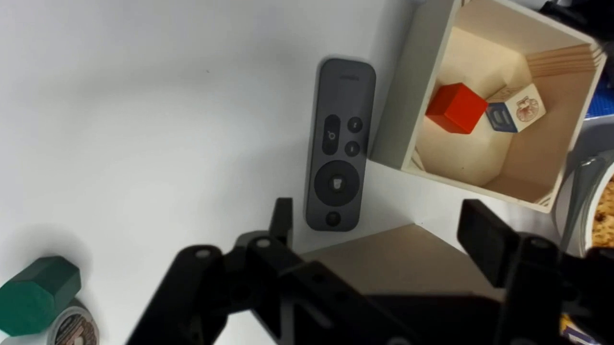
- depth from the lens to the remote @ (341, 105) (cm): 28.2
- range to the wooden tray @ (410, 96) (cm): 25.5
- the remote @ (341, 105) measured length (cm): 14.1
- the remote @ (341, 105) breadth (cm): 4.7
